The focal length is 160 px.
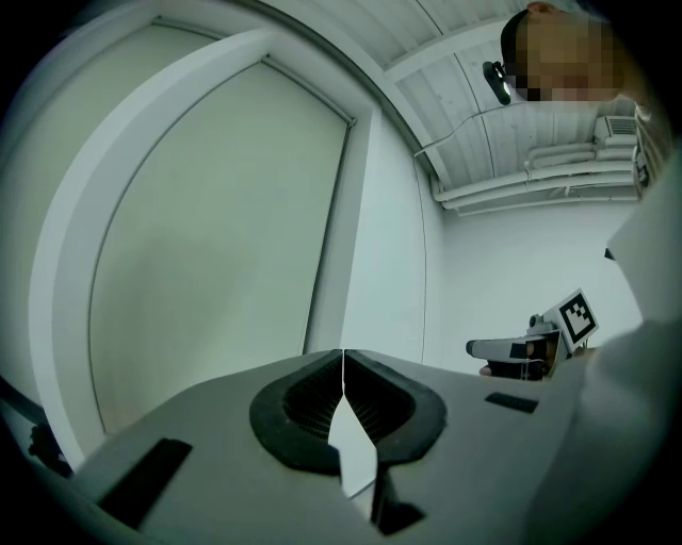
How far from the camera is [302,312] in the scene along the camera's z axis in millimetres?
656

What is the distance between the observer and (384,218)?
78.3cm

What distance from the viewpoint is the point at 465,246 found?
1573 millimetres

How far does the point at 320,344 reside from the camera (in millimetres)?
609

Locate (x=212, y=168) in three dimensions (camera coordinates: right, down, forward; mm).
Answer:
(-467, -374, 431)

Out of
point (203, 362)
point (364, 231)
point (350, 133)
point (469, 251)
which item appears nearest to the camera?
point (203, 362)

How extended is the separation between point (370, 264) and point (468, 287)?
4.764 feet

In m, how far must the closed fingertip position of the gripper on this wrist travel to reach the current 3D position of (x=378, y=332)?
0.649

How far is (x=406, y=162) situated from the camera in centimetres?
113.9

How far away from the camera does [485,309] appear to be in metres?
1.264

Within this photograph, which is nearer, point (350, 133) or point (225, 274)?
point (225, 274)

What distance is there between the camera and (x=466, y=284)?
1.467m

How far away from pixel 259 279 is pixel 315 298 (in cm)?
26.3

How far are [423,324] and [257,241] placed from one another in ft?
3.863

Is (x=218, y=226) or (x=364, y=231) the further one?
(x=364, y=231)

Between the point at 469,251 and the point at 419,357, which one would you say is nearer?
the point at 419,357

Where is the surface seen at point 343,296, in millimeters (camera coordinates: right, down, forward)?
(8, 91, 585)

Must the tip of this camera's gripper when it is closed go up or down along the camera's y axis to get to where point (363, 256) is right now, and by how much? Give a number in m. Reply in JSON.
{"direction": "up", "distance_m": 0.117}

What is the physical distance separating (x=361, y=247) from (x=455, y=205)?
1.642m

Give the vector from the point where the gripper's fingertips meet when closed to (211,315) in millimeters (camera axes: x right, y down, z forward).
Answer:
(-425, 88, 315)

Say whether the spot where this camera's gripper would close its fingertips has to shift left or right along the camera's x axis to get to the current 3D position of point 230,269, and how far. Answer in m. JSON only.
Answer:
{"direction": "left", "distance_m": 0.381}

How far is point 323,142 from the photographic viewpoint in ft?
2.614

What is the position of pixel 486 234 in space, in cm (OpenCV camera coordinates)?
(161.7, -41.4, 141.9)

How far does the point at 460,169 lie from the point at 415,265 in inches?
56.42

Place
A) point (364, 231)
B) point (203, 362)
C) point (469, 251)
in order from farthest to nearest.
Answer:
point (469, 251) → point (364, 231) → point (203, 362)

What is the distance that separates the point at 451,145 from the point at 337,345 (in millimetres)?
1940

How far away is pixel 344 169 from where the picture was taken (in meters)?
0.852
